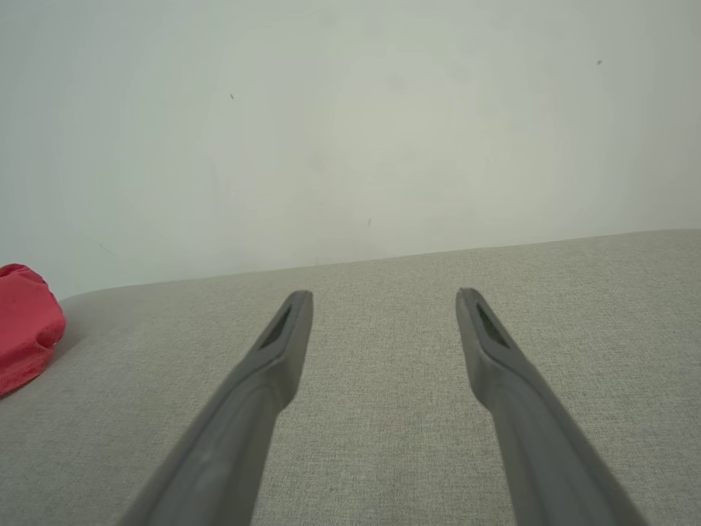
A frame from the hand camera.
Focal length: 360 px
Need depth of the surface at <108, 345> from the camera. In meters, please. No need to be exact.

0.42

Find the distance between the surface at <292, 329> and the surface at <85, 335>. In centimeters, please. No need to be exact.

48

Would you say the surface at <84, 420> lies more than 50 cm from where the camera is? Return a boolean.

False

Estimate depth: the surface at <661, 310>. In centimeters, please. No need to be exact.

26

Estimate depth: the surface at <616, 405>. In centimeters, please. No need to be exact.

20

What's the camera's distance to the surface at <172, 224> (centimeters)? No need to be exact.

78

